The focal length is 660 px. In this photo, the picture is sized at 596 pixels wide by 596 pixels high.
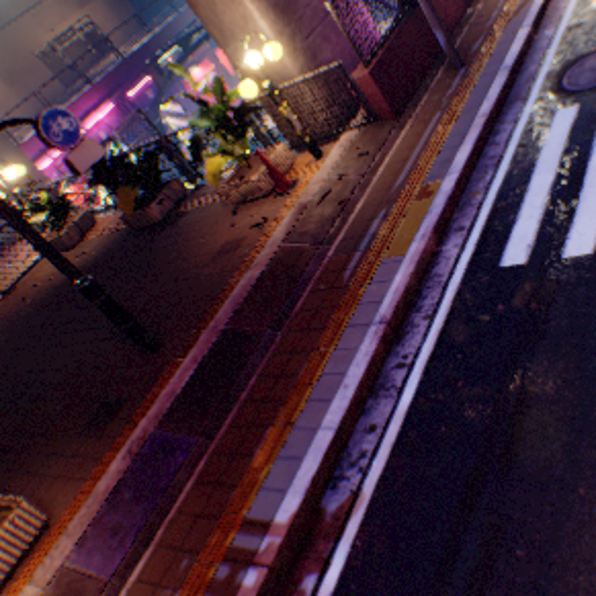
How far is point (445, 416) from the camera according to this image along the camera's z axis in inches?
237

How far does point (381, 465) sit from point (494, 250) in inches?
112

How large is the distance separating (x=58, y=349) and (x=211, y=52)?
30235mm

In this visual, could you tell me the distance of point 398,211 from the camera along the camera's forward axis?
29.2 ft

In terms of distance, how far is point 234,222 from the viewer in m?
11.8

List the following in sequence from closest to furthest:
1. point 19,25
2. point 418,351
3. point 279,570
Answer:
point 279,570 < point 418,351 < point 19,25

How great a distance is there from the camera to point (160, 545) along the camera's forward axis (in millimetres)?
6954

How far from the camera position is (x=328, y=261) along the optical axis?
910cm

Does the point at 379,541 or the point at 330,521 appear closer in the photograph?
the point at 379,541

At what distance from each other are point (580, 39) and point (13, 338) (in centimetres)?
1203

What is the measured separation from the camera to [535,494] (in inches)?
191

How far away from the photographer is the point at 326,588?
553cm

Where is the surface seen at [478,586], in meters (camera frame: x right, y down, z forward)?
(1.33, 2.09, 4.66)

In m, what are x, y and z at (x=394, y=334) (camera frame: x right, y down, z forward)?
(1.13, 0.41, 7.31)

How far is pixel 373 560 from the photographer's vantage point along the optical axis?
5425 millimetres

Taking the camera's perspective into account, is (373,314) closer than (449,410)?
No

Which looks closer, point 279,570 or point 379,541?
point 379,541

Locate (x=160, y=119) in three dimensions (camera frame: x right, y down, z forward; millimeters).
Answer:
(-5877, -8105, 30951)

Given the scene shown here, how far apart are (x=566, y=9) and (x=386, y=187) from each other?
17.0ft

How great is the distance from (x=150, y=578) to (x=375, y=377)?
2.86m

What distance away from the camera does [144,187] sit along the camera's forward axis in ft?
46.0

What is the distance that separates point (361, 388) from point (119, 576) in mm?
2964

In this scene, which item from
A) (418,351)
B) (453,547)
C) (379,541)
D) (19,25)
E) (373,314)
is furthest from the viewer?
(19,25)
